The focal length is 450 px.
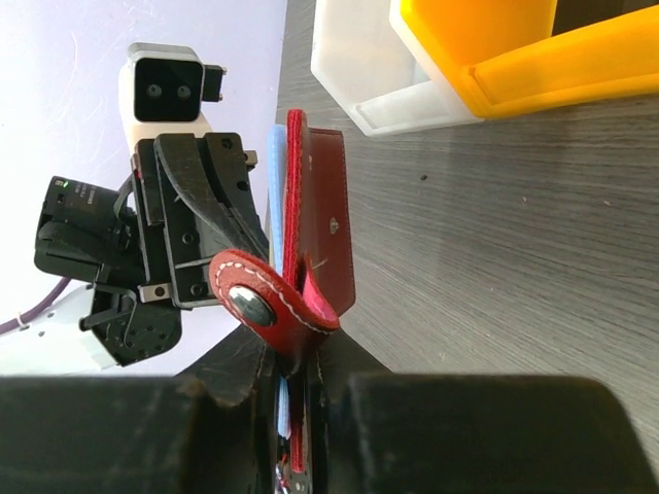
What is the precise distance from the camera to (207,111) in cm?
71.2

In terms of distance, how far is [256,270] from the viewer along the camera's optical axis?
0.085 m

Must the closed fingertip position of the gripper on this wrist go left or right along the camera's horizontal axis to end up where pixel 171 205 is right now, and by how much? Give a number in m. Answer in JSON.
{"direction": "left", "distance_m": 0.078}

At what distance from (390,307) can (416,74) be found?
0.175 meters

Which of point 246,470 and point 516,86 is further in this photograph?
point 516,86

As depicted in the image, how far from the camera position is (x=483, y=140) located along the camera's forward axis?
26.4 cm

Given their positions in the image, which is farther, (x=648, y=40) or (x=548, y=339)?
(x=548, y=339)

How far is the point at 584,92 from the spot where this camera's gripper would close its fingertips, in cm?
13.1

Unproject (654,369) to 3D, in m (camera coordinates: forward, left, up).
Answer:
(0.175, -0.123, -0.047)

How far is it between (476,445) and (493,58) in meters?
0.195

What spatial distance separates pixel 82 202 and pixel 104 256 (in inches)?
1.61

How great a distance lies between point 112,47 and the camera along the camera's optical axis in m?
0.638

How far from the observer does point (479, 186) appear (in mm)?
266

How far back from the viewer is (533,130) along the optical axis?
231mm

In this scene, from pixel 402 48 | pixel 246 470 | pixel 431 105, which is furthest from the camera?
pixel 402 48

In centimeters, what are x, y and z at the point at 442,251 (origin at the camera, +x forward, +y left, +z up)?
(29.5, -7.3, -0.3)

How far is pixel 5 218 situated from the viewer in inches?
25.35

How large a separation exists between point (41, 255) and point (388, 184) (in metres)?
0.263

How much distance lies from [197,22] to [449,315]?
0.615m

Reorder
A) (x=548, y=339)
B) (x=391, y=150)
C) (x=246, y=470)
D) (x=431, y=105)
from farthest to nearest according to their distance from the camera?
(x=391, y=150) → (x=431, y=105) → (x=548, y=339) → (x=246, y=470)

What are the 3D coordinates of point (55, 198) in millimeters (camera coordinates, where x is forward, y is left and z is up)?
(287, 185, 33)

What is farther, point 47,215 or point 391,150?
point 391,150

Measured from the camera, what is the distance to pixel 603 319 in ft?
0.633

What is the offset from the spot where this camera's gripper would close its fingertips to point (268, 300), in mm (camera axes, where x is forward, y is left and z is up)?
(-62, 0, 7)

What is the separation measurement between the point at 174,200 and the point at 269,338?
7.08 inches

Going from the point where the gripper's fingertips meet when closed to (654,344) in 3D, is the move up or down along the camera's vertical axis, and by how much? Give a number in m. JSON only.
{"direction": "down", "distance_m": 0.020}

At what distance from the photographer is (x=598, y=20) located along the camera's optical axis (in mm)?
196
